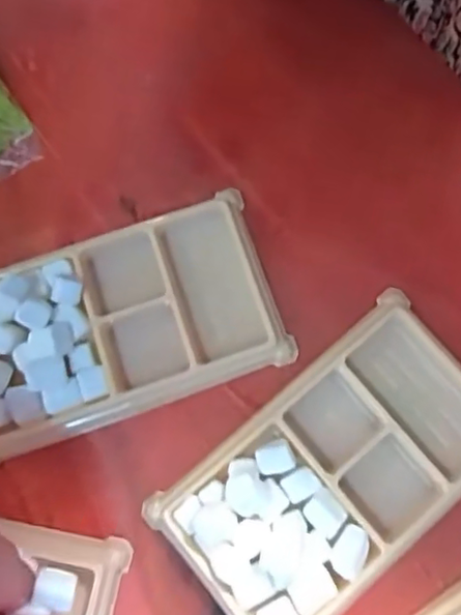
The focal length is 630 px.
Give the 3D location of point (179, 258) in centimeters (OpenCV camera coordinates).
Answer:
(-2.2, -2.2, 28.0)

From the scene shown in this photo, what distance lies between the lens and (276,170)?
286 millimetres

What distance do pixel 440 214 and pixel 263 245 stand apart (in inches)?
3.16

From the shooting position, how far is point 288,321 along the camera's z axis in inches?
10.86

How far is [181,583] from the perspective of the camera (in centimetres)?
26.0

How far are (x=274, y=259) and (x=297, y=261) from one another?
0.011 meters

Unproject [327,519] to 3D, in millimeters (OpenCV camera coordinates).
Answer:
(38, 81, 251)

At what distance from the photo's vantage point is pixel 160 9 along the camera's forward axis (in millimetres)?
313

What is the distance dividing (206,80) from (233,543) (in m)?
0.206

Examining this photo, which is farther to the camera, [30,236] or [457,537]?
[30,236]

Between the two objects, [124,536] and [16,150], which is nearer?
[124,536]

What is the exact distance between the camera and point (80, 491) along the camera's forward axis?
268 mm

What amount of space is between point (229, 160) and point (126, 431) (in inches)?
5.00

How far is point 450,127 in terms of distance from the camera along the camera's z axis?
283 mm

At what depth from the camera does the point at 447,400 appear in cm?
26.7

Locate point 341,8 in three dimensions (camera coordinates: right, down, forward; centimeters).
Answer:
(5.4, -14.7, 29.9)

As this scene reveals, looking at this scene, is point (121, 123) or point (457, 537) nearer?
point (457, 537)

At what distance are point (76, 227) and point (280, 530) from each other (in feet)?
0.506

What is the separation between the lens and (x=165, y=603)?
0.259 m

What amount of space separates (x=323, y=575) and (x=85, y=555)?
3.56 inches

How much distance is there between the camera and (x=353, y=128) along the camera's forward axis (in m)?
0.287
